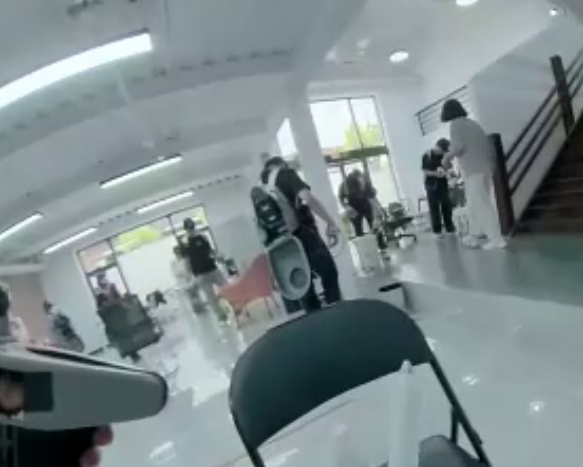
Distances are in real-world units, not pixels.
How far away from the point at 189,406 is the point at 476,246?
3.288 m

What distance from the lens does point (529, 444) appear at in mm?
802

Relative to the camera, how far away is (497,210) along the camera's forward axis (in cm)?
330.7

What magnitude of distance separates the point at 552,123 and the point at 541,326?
3646mm

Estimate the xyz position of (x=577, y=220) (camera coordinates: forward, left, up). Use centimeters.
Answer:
(243.4, -280.5, 32.1)

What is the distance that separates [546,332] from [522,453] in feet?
2.865

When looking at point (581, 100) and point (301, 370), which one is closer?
point (301, 370)

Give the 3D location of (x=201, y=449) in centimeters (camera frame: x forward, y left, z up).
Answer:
(178.0, 65.4, -128.7)

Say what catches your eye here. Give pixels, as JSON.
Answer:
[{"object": "clear pen", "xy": [402, 432]}]

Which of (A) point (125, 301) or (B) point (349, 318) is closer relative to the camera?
(B) point (349, 318)

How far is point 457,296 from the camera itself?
2.124m

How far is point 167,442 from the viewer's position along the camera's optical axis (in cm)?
199.1

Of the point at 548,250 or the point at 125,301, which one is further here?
the point at 125,301

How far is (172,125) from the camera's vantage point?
4.103 meters

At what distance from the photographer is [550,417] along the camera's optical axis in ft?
2.848

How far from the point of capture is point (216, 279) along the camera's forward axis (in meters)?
4.272

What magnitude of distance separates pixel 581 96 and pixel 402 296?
4145 mm

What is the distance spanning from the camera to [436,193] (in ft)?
14.066
